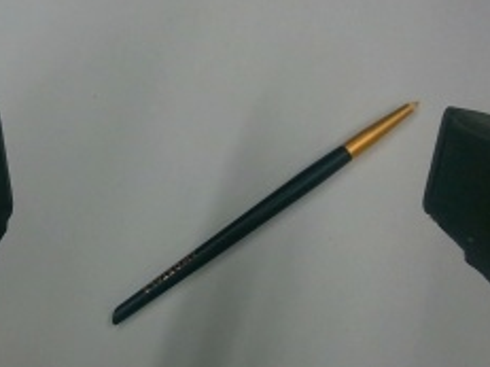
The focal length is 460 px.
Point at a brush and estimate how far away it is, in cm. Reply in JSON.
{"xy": [261, 215], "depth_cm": 17.7}
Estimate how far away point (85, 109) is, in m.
0.199
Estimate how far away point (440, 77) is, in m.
0.202
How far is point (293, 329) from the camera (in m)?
0.166
